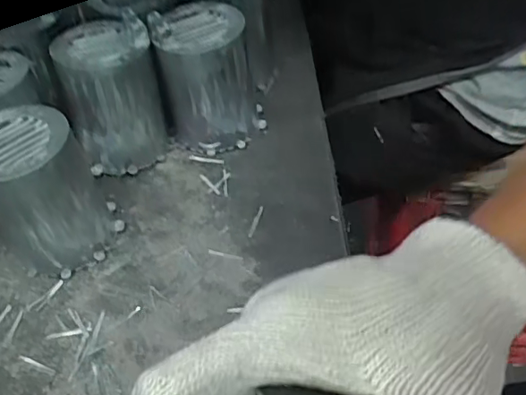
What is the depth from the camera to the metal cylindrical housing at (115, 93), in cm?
53.2
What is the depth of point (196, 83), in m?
0.50
